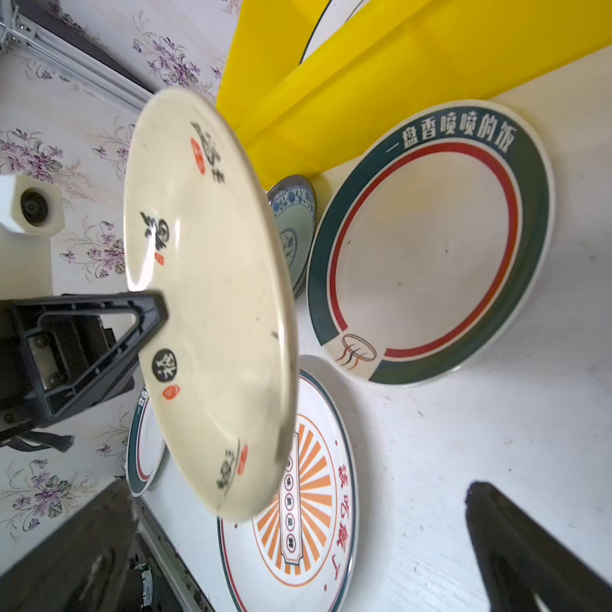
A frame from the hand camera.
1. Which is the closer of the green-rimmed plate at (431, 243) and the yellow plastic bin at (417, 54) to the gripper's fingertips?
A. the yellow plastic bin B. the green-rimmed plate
B.
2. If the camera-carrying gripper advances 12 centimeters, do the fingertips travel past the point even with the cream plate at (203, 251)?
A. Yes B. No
A.
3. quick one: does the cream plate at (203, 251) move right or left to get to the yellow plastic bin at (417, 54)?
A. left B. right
B.
